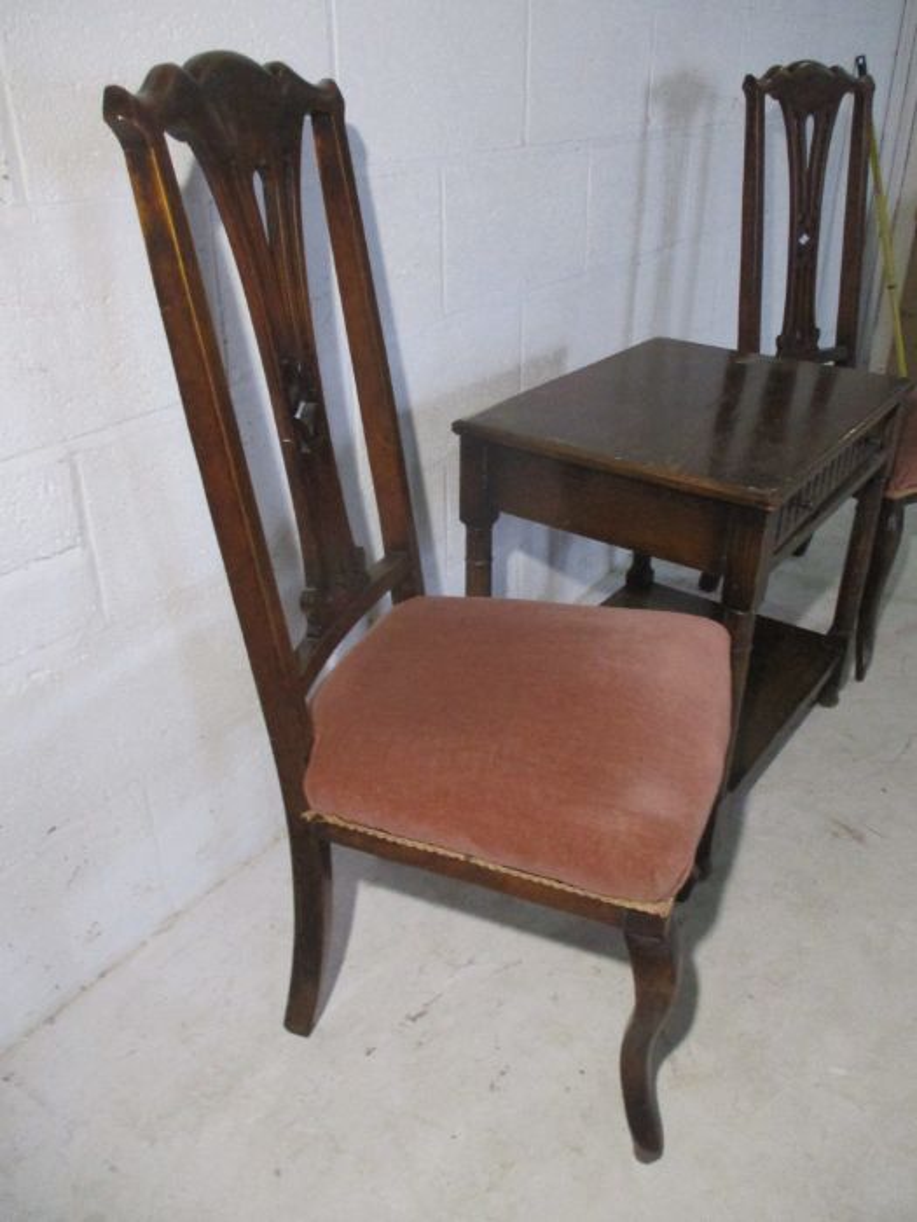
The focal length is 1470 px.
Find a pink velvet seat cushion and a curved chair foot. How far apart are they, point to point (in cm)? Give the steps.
Pink velvet seat cushion: at (533, 737), depth ≈ 151.1 cm
Curved chair foot: at (647, 1027), depth ≈ 154.7 cm
Difference across the image ≈ 33.2 cm
Depth difference = 154.7 - 151.1 = 3.6 cm
Straight-line distance = sqrt(difference across the image^2 + depth difference^2) = sqrt(33.2^2 + 3.6^2) = 33.4 cm
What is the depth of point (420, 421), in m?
2.104
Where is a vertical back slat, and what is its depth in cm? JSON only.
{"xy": [215, 430], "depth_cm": 140.3}
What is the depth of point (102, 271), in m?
1.547
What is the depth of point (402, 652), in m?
1.683
